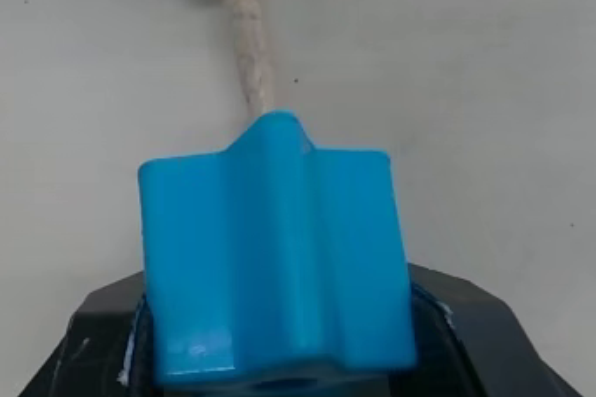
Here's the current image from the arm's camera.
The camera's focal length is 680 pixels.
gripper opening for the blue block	3 centimeters
